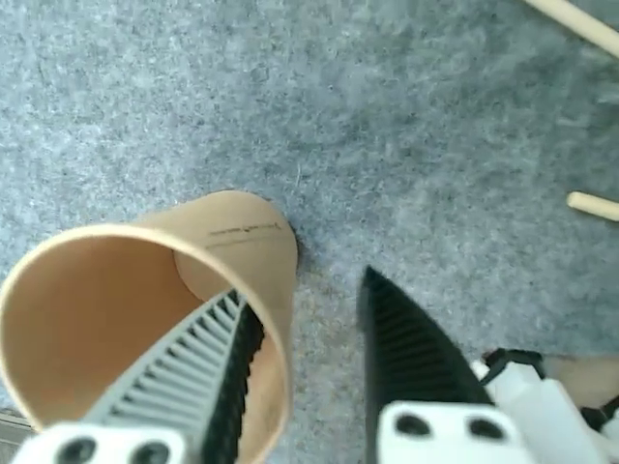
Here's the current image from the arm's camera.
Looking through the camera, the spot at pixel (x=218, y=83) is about 6.4 inches away.
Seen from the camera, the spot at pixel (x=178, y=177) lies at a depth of 7.0 inches.
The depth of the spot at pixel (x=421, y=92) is 6.2 inches.
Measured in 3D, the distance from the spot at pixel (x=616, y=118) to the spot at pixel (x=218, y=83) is 5.6 inches.
